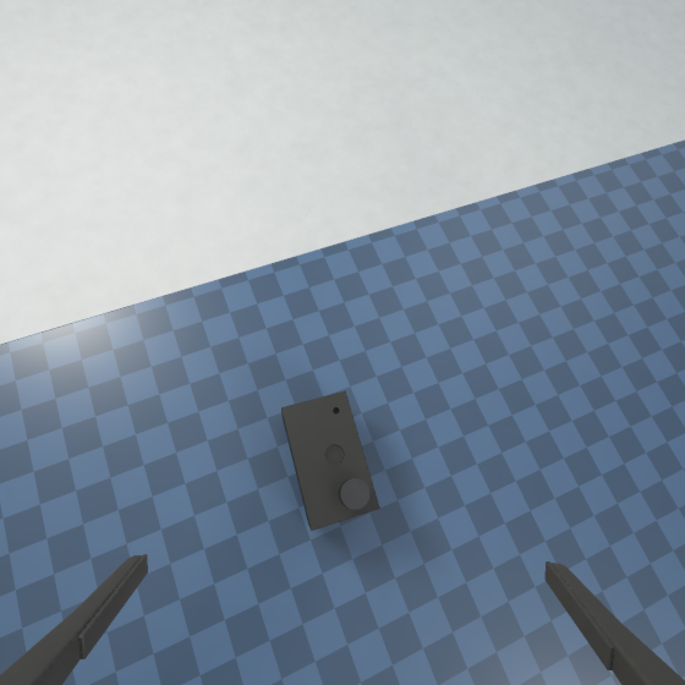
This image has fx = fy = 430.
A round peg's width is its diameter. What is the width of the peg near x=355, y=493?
0.9 inches.
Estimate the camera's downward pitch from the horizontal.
70°.
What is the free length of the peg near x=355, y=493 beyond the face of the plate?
0.7 inches.
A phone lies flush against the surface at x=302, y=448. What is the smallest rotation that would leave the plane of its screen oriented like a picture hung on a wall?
90°.
